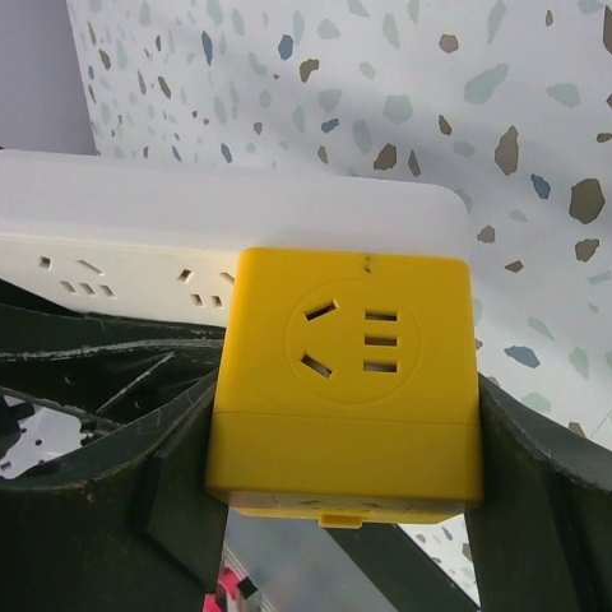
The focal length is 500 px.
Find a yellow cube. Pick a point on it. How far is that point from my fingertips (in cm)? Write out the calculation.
Where the fingertips would meet: pixel (347, 374), depth ≈ 14.9 cm
Yellow cube: pixel (346, 426), depth ≈ 10.4 cm
Ahead = object depth − fingertip depth = 10.4 − 14.9 = -4.5 cm
Right of the fingertips ≈ 0.0 cm
Down from the fingertips ≈ 0.6 cm
Straight-line distance = √(ahead² + right² + down²) = √((-4.5)² + 0.0² + 0.6²) = 4.5 cm
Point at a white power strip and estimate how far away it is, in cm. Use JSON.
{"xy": [100, 235], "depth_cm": 13.1}
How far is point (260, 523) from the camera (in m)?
0.693
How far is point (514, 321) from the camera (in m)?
0.257
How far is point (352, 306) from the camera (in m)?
0.115
